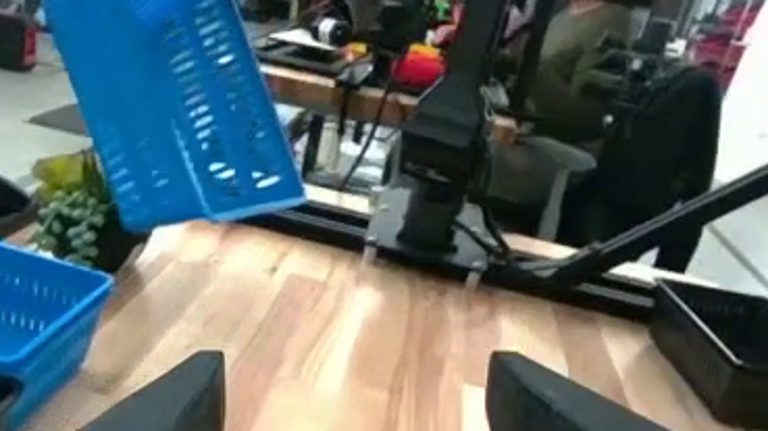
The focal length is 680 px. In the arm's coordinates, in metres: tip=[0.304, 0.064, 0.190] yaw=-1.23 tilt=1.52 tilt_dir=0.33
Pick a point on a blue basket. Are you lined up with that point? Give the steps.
Blue basket: at (150, 42)
Going straight down, the gripper lands: below the picture
Gap right in the picture ≈ -0.103 m
Gap up in the picture ≈ 0.297 m
Picture right, in the arm's axes = (cos(yaw), sin(yaw)) = (cos(-1.23), sin(-1.23)) = (0.334, -0.942)
Picture up, in the arm's axes = (-sin(yaw), cos(yaw)) = (0.942, 0.334)
Move = gap right × picture right + gap up × picture up = -0.103 × (0.334, -0.942) + 0.297 × (0.942, 0.334) = (0.245, 0.196) m
Goal = tip + move = (0.304, 0.064) + (0.245, 0.196) = (0.549, 0.260) m
Length of the move = √(0.245² + 0.196²) = 0.314 m
Lined up (within 0.02 m)? 0.314 ≥ 0.02, so no
